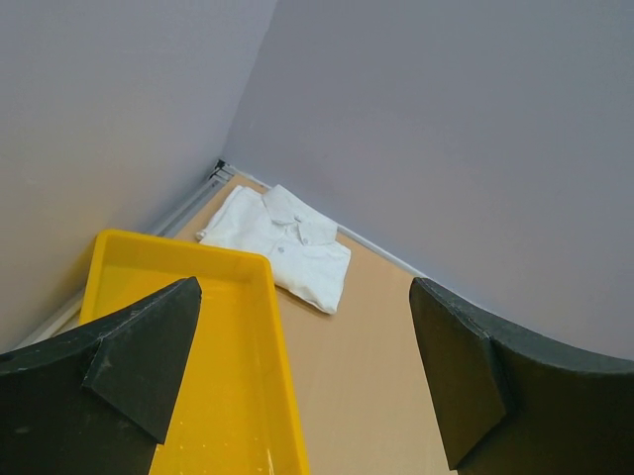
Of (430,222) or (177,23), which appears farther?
(430,222)

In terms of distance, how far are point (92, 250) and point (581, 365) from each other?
0.562 metres

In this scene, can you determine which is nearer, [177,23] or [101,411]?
[101,411]

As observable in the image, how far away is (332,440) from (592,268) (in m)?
0.680

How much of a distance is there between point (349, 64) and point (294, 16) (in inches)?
5.03

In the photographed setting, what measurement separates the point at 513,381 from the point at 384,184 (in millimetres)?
780

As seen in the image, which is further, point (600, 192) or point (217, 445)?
point (600, 192)

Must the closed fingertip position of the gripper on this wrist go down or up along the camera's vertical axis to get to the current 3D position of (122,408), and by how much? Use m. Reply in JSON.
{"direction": "down", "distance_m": 0.024}

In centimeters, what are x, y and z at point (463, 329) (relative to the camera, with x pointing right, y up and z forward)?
(3.6, -2.2, 9.8)

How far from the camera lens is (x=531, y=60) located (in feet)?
2.098

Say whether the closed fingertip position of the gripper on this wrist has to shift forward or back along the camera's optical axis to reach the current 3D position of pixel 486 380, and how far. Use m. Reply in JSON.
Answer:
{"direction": "back", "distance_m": 0.065}

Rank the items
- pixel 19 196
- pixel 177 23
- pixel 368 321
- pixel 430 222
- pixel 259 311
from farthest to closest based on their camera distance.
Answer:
pixel 430 222 → pixel 368 321 → pixel 259 311 → pixel 177 23 → pixel 19 196

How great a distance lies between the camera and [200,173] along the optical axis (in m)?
0.798

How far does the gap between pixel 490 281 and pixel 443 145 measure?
356 mm

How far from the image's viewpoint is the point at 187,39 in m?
0.450

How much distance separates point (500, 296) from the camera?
0.922 meters

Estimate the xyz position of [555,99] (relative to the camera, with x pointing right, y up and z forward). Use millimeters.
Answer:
(406, 248, 662)

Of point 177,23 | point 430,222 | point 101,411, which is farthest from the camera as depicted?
point 430,222

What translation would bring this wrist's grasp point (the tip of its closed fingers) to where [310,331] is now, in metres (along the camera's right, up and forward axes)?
(-0.009, -0.127, 0.483)

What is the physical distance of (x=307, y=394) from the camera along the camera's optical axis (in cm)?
55.0

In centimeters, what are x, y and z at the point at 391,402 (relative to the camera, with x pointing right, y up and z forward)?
(11.4, -25.3, 61.2)

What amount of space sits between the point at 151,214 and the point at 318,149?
1.195 ft

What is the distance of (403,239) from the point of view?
89.9 centimetres

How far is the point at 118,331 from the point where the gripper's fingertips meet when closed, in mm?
71

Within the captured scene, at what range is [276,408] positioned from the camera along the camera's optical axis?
47.0cm

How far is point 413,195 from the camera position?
829 mm

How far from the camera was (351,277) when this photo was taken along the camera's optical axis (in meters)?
0.785
